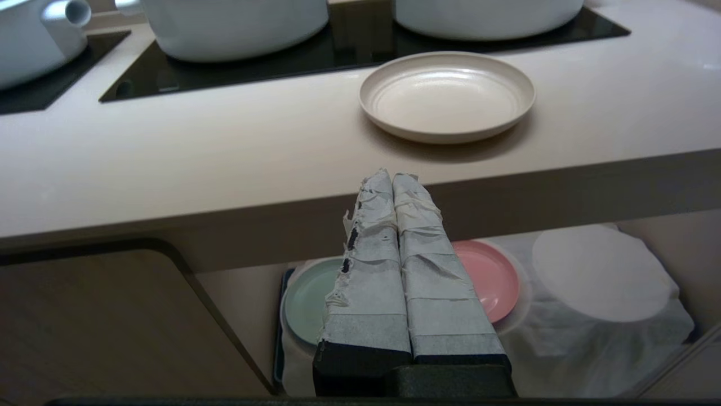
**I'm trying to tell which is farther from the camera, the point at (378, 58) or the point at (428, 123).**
The point at (378, 58).

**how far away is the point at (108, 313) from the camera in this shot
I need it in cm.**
44.0 cm.

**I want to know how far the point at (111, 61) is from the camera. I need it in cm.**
65.7 cm.

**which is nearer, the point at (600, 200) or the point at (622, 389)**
The point at (600, 200).

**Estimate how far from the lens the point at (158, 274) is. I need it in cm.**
39.6 cm.

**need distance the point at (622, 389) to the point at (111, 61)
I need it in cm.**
115.2 cm.

